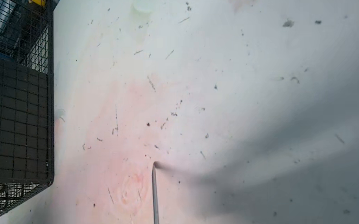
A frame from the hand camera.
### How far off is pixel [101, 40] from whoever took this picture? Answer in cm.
26.8 cm

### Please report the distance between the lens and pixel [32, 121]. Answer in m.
0.291 m

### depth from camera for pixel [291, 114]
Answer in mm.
123 mm

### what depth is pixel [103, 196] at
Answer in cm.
20.5 cm

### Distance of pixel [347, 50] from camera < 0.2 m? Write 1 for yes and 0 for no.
1

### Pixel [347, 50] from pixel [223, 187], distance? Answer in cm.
8.2 cm

